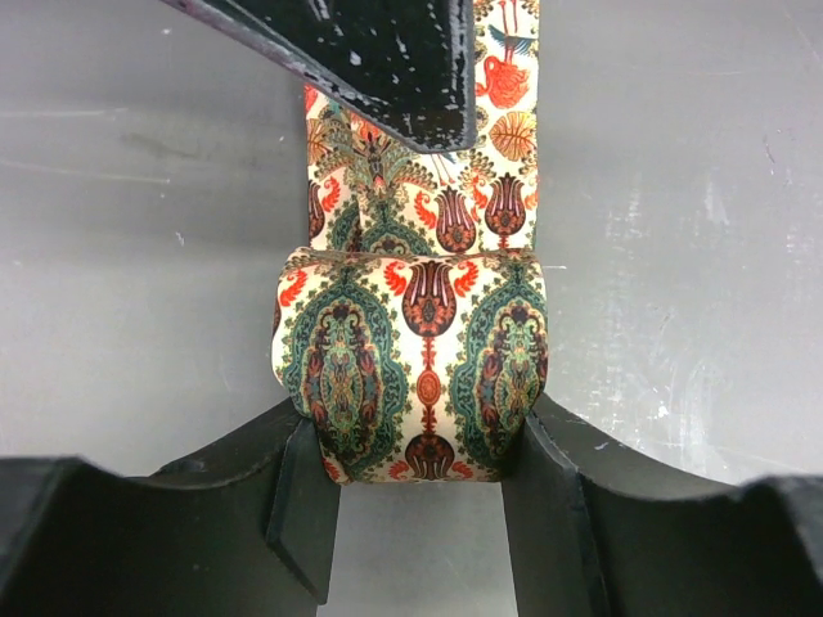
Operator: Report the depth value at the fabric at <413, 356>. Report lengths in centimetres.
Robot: About 10.6 centimetres.
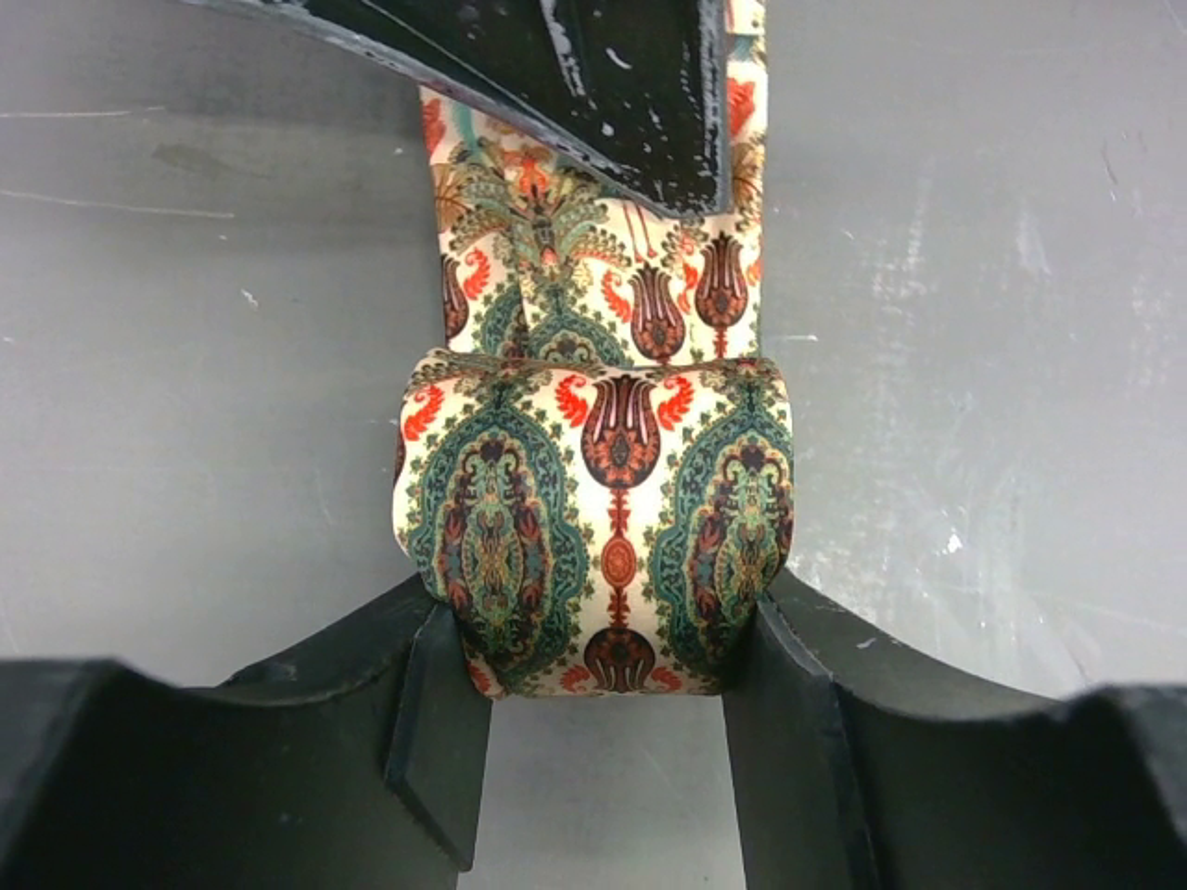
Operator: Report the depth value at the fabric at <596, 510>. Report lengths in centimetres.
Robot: About 10.1 centimetres.
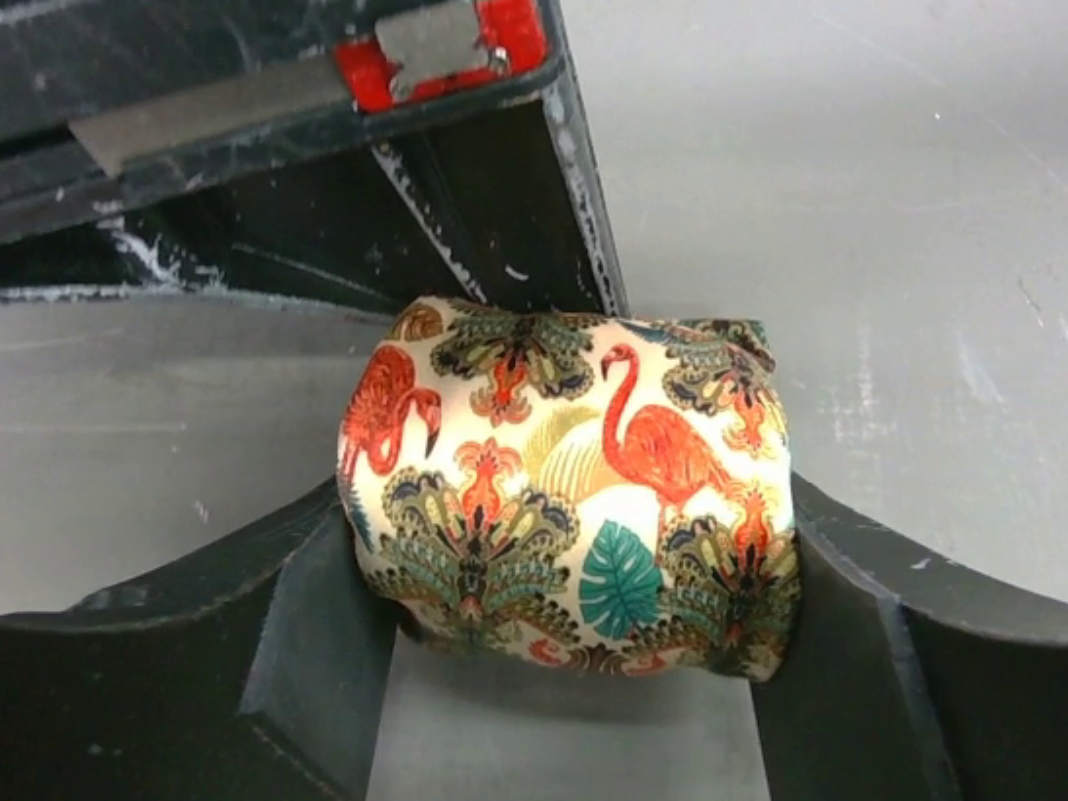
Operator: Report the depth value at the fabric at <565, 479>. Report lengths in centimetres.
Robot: About 10.2 centimetres.
